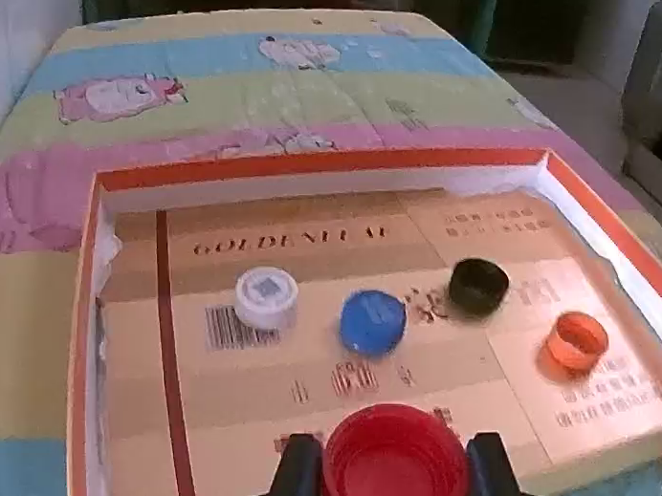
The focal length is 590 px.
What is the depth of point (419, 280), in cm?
30.6
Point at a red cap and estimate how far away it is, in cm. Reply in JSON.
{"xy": [395, 469], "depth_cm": 12.0}
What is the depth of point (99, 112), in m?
0.424
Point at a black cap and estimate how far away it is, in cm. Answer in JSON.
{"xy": [480, 284], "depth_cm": 29.6}
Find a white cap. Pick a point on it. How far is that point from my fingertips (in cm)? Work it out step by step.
Where the fingertips would meet: at (395, 450), depth ≈ 13.1 cm
White cap: at (262, 292), depth ≈ 26.2 cm
Forward = object depth - fingertip depth = 26.2 - 13.1 = 13.1 cm
Right of the fingertips ≈ -6.0 cm
Down from the fingertips ≈ -3.7 cm
Total distance = sqrt(forward^2 + right^2 + down^2) = sqrt(13.1^2 + (-6.0)^2 + (-3.7)^2) = 14.9 cm
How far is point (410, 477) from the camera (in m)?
0.119
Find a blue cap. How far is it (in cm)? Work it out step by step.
Position in the image: (374, 314)
Edge pixels: (361, 355), (382, 291)
Apparent size = sqrt((382 - 361)^2 + (355 - 291)^2) = 67 px
True size ≈ 3.1 cm
Distance = focal length * true size / apparent size = 590 * 3.1 / 67 = 27.3 cm
